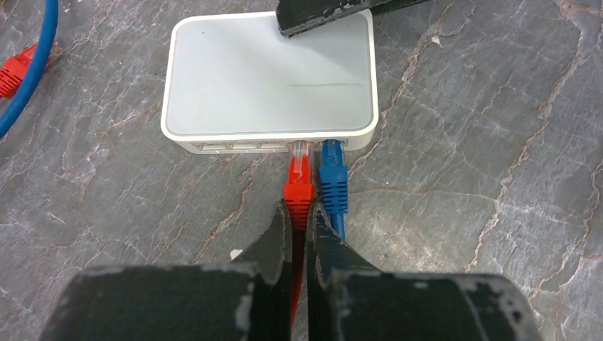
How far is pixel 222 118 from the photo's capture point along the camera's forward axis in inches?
5.70

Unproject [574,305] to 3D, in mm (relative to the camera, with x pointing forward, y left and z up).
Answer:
(135, -119, -59)

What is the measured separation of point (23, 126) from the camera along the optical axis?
0.179 m

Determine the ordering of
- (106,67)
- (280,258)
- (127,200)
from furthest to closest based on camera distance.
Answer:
(106,67)
(127,200)
(280,258)

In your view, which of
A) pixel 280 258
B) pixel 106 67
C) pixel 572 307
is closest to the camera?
pixel 280 258

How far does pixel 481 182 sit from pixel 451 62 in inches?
2.65

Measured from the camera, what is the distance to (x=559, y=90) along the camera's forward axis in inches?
6.25

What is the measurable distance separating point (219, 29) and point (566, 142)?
0.600 ft

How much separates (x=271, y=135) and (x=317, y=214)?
0.043m

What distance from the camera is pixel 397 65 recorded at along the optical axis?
0.169 metres

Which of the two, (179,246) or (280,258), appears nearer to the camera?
(280,258)

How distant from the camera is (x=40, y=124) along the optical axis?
0.178 meters

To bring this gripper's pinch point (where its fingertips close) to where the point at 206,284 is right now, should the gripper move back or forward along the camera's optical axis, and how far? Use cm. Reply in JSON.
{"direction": "back", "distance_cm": 11.7}

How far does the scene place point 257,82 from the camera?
0.147 metres

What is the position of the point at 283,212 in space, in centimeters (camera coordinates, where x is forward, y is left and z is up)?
(12.7, 1.0, -1.7)

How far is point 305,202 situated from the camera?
0.137 metres

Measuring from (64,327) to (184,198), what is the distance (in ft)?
0.450

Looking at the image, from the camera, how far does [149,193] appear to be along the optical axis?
0.535 ft

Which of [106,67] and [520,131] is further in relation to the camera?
[106,67]

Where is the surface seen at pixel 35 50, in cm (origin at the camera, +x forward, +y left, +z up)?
(17.4, 15.4, 7.0)

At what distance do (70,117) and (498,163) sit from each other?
236 millimetres

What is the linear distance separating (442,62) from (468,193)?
0.073 m

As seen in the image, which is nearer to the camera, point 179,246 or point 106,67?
point 179,246

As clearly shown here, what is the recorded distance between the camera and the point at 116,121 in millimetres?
175

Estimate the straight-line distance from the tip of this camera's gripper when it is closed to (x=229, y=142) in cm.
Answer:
4.8

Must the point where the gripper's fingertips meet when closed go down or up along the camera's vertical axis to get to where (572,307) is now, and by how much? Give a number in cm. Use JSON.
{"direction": "down", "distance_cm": 4.2}

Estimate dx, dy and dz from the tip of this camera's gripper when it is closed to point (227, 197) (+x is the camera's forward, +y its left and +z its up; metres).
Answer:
(0.010, 0.039, 0.005)
